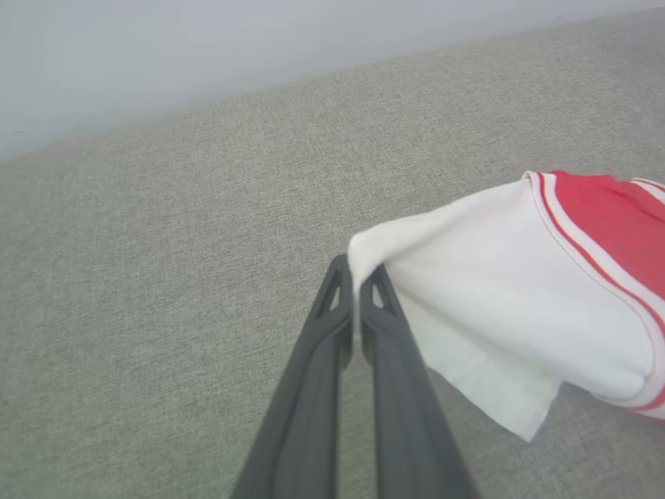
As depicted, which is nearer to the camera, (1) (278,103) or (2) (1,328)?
(2) (1,328)

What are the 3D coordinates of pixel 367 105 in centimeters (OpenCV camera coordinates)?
(2.8, -11.5, 26.5)

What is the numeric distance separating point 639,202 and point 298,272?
197mm

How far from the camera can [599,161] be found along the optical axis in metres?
0.203

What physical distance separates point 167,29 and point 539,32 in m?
0.384

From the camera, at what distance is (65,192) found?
0.265m

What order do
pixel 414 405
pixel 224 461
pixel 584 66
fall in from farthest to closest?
pixel 584 66 → pixel 224 461 → pixel 414 405

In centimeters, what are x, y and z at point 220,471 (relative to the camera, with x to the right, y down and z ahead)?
(-4.9, 9.7, 15.5)

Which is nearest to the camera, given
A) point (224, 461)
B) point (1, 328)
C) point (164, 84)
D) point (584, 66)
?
point (224, 461)

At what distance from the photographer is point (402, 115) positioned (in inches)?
9.91

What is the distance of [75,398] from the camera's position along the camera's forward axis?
0.180 metres

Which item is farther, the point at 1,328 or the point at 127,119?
the point at 127,119

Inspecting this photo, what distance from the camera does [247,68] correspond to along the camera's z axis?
0.422 meters

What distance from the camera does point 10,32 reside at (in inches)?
13.42

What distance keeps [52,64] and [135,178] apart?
0.793 ft

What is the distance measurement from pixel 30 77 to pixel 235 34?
0.223 metres

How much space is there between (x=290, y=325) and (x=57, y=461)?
122 mm

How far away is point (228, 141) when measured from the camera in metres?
0.266

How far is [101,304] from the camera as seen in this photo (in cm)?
20.5

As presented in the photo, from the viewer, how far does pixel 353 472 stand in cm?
14.5

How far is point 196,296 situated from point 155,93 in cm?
34.3

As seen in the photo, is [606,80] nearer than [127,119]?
Yes

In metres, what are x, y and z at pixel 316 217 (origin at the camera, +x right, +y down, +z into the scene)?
(-0.009, -0.020, 0.212)
